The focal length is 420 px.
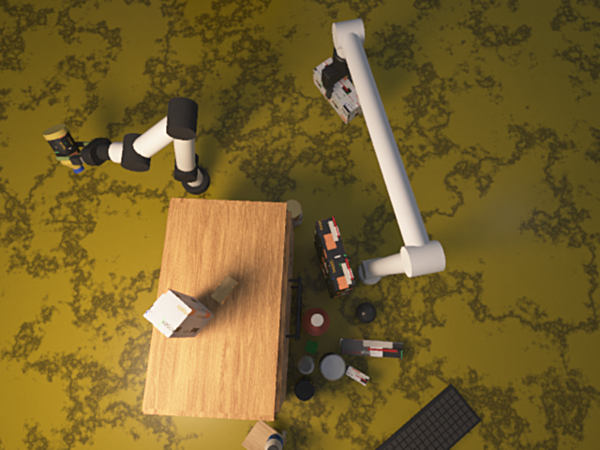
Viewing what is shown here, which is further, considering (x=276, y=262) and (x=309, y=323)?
(x=309, y=323)

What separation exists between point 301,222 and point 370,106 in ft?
1.944

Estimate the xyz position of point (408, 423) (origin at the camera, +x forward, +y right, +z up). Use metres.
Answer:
(1.257, 0.322, -0.589)

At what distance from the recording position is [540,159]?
147.6cm

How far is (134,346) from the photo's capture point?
133.6 cm

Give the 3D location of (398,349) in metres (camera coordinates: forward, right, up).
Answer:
(1.286, 0.301, -0.378)

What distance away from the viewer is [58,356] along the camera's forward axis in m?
1.331

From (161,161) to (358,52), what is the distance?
33.12 inches

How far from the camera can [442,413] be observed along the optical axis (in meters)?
1.259

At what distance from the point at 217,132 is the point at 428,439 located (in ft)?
3.955

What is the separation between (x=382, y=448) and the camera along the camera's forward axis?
4.070 feet

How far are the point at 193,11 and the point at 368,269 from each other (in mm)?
1213

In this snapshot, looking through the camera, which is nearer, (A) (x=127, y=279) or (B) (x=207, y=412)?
(B) (x=207, y=412)

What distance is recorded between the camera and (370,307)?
1295mm

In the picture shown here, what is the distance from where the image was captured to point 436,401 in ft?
4.169

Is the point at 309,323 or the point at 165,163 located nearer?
the point at 309,323

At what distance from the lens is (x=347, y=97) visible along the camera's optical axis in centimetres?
124.5
